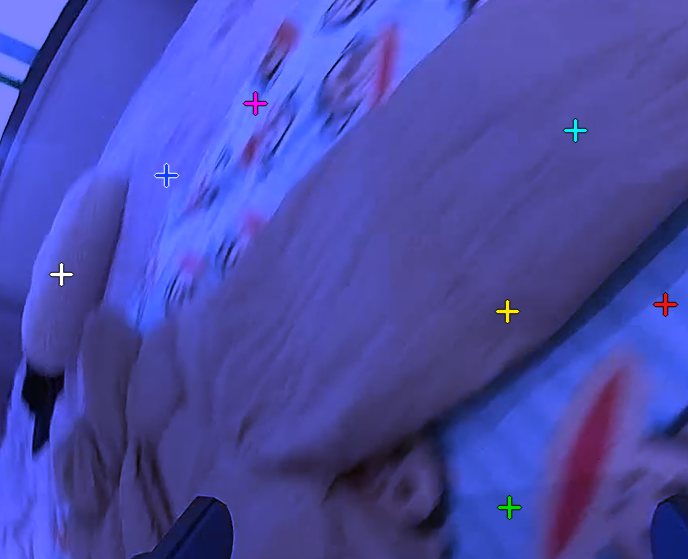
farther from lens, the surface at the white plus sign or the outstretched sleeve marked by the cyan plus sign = The surface at the white plus sign
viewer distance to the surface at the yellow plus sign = 16.6 centimetres
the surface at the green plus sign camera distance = 16.0 centimetres
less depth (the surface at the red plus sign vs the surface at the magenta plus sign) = The surface at the red plus sign
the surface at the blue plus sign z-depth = 64.9 centimetres
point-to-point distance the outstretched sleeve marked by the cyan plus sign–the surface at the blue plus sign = 59.8 centimetres
